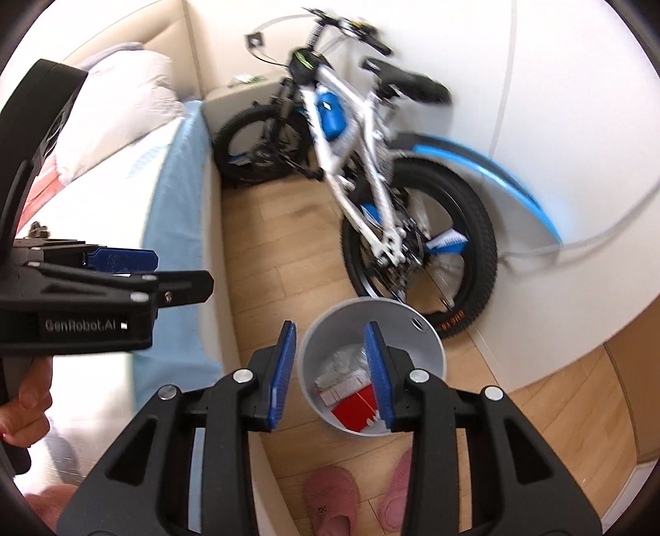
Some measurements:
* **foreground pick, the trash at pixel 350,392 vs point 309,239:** the trash at pixel 350,392
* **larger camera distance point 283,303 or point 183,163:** point 283,303
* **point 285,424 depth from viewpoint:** 53 cm
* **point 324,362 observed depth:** 57 cm
